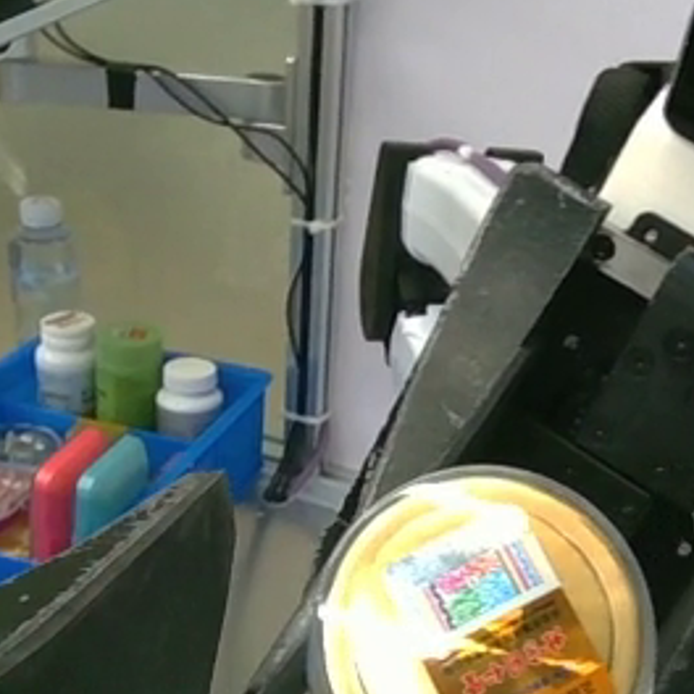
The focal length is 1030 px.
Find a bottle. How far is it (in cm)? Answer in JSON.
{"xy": [43, 248], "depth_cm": 84.5}
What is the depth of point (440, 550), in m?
0.13
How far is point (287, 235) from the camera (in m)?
0.78
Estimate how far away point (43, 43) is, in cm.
72.3
